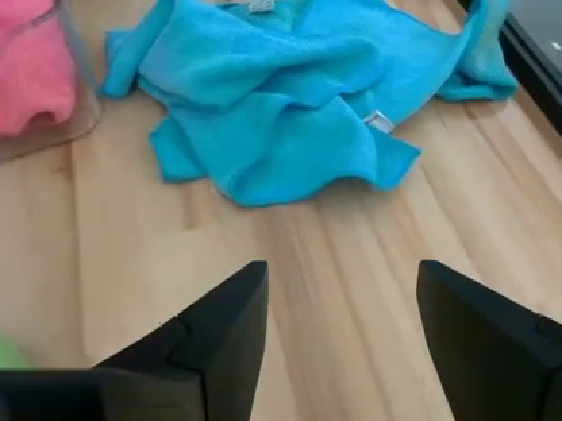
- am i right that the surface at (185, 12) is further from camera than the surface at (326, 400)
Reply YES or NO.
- YES
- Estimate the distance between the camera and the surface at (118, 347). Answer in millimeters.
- I'd say 269mm.
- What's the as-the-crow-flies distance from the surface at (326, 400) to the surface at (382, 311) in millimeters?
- approx 65mm
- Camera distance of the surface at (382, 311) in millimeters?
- I'd say 280mm.
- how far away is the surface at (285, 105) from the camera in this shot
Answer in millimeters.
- About 310mm.
